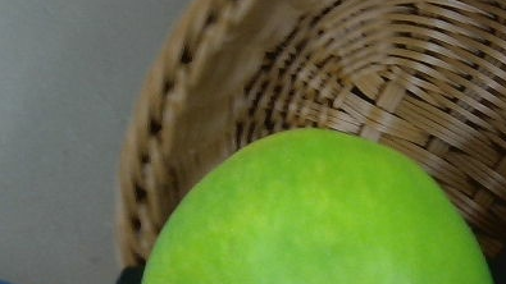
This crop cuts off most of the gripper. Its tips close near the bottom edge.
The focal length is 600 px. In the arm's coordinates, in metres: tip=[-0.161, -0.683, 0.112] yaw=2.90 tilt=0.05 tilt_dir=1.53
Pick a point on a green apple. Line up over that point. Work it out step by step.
Green apple: pixel (318, 262)
Going straight down, the gripper lands at: (310, 283)
Error right in the picture: about 0.000 m
Error up in the picture: about 0.020 m
Picture right, in the arm's axes = (cos(yaw), sin(yaw)) = (cos(2.90), sin(2.90)) = (-0.971, 0.239)
Picture up, in the arm's axes = (-sin(yaw), cos(yaw)) = (-0.239, -0.971)
Move = error right * picture right + error up * picture up = 0.000 * (-0.971, 0.239) + 0.020 * (-0.239, -0.971) = (-0.005, -0.019) m
Target = tip + move = (-0.161, -0.683) + (-0.005, -0.019) = (-0.166, -0.702) m
Distance to move = sqrt((-0.005)^2 + (-0.019)^2) = 0.01965 m
Already lined up (within 0.02 m)? 0.01965 < 0.02, so yes
